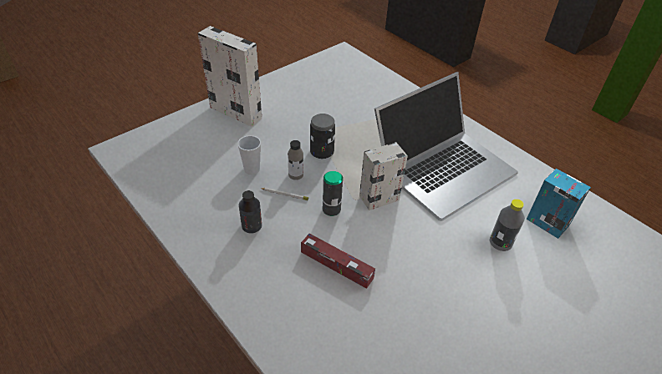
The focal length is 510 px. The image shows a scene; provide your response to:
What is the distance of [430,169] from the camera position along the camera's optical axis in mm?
1576

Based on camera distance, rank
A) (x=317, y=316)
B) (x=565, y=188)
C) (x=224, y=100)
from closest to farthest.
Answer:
(x=317, y=316), (x=565, y=188), (x=224, y=100)

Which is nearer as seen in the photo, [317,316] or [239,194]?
[317,316]

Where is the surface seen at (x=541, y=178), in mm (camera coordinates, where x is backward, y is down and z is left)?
(-1583, -27, -653)

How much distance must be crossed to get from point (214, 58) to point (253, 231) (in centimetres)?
59.2

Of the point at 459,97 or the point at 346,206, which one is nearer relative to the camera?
the point at 346,206

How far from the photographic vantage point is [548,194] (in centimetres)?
136.0

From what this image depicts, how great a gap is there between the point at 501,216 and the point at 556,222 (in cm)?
18.9

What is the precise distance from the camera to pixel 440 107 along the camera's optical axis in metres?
1.610

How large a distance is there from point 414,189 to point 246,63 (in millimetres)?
634

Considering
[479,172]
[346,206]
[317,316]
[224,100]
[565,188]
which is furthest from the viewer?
[224,100]

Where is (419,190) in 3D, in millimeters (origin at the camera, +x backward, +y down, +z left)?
(-1510, 11, -261)

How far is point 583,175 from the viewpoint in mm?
2621

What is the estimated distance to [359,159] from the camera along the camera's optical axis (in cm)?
161.7

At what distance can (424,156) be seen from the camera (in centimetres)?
161.8

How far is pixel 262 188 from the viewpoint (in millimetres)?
1501

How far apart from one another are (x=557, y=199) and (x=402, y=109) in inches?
19.70

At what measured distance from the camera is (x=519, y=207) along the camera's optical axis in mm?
1277

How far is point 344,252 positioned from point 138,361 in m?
1.026

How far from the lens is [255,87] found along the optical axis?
163.4 centimetres

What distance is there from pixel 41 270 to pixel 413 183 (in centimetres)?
159.6

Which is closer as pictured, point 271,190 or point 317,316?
point 317,316

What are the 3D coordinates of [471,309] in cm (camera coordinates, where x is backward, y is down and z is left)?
(-124.7, 29.9, -34.4)
